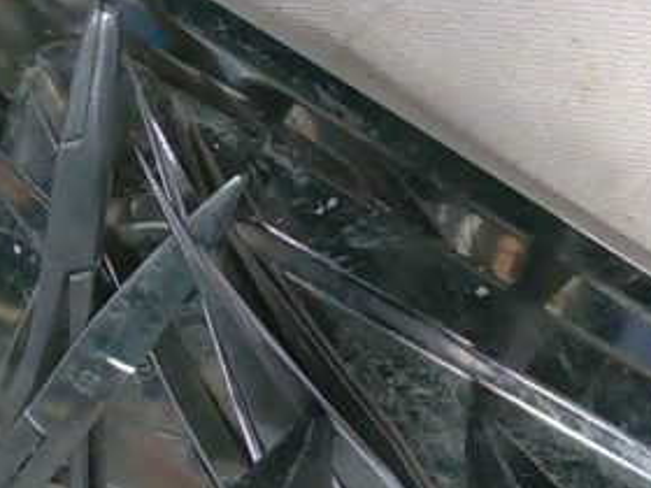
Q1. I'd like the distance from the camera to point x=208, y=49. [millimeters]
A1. Point x=208, y=49 sits about 122 mm away.

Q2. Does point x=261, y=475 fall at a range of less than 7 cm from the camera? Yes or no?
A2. No

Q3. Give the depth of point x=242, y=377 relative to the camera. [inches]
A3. 6.0 in or so.

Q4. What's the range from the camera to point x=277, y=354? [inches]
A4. I'd estimate 5.9 in.

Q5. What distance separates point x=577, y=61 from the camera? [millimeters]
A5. Estimated at 114 mm.

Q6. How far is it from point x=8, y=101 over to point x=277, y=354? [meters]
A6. Best guess: 0.055 m.

